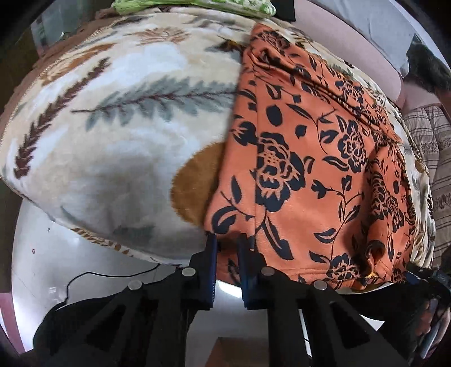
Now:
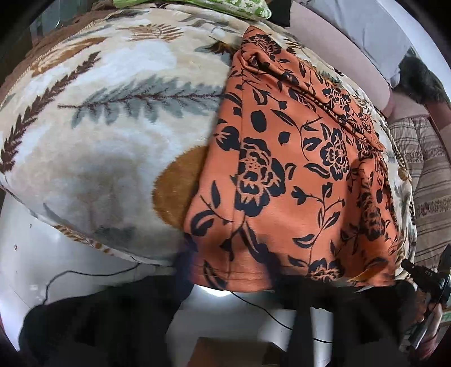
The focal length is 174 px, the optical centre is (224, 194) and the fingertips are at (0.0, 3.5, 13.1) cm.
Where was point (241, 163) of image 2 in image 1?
[260, 157]
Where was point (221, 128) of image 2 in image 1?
[237, 123]
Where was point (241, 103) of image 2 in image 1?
[256, 98]
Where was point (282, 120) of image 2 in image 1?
[298, 113]
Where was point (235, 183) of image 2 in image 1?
[255, 177]
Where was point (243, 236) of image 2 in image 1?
[266, 232]
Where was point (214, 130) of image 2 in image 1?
[231, 125]
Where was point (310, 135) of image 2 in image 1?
[326, 128]
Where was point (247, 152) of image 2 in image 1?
[265, 146]
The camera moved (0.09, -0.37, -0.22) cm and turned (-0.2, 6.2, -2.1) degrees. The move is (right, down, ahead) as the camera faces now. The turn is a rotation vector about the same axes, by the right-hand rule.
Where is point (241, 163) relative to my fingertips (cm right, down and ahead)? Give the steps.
Match in image 1: (260, 157)
Lens distortion: small
With the camera's turn undone = (260, 157) rotated by (0.2, -6.2, 2.1) degrees = (242, 158)
Shift in y = 158 - 163 = -5 px, too small to triangulate
Estimated depth: about 14.2 cm
Right of the camera = (x - centre x) * depth / focal length = (241 - 224) * 14.2 / 174 = 1.4 cm
Down from the camera = (y - centre y) * depth / focal length = (163 - 194) * 14.2 / 174 = -2.5 cm
From the fingertips = (right, down, depth) - fingertips = (1.4, -2.5, 14.2) - (0.0, 3.5, 13.1) = (1.4, -6.0, 1.1) cm
Between the fingers? no
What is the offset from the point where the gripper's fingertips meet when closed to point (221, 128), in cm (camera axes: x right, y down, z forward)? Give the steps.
Match in image 1: (237, 123)
Lens distortion: small
With the camera's turn undone = (237, 123) rotated by (0.2, -6.2, 2.1) degrees = (221, 123)
Shift in y = 123 - 128 = -5 px, too small to triangulate
Estimated depth: about 14.4 cm
Right of the camera: about -0.3 cm
Down from the camera: about -5.8 cm
From the fingertips = (right, down, depth) - fingertips = (-0.3, -5.8, 14.4) - (0.0, 3.5, 13.1) = (-0.3, -9.3, 1.3) cm
Between the fingers? no
